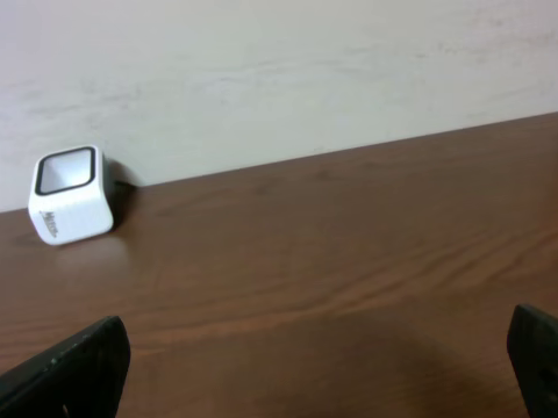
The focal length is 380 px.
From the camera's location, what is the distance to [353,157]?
57.3 cm

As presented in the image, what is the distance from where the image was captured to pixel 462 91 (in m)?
0.556

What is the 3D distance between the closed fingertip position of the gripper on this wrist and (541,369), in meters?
0.053

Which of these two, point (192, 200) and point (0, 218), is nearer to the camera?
point (192, 200)

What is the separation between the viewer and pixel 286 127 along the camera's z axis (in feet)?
1.869

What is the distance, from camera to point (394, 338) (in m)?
0.286

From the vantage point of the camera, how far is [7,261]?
19.17 inches

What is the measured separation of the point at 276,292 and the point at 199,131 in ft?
1.007

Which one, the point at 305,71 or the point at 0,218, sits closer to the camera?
the point at 305,71

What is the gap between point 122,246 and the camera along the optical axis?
0.469 m

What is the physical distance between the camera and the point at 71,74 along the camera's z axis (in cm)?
52.0

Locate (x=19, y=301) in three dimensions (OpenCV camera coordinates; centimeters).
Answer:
(-26.9, 9.6, 41.4)

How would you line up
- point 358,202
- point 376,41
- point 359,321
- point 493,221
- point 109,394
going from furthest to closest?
point 376,41 → point 358,202 → point 493,221 → point 359,321 → point 109,394

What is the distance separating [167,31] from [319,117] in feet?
0.766

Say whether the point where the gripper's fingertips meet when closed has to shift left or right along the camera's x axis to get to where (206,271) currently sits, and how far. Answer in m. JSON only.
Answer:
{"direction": "left", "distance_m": 0.082}

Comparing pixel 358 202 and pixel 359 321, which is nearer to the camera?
pixel 359 321

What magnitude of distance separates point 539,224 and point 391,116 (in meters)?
0.276

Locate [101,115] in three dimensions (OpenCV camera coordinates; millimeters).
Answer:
(-247, -131, 548)

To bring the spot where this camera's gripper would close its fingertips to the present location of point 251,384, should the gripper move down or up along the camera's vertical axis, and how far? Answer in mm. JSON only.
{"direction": "down", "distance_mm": 94}

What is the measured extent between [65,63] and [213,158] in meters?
0.224

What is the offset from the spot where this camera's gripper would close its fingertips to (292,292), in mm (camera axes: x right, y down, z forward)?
(5, 43, 256)

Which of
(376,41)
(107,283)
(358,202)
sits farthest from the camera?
(376,41)

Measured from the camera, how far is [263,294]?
0.355 metres

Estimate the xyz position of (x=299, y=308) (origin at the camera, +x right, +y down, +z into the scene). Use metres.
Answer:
(0.019, 0.087, 0.332)

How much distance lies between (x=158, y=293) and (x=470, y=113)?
51.9cm

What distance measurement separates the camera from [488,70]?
1.779 ft

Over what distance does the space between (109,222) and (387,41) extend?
44.3 cm
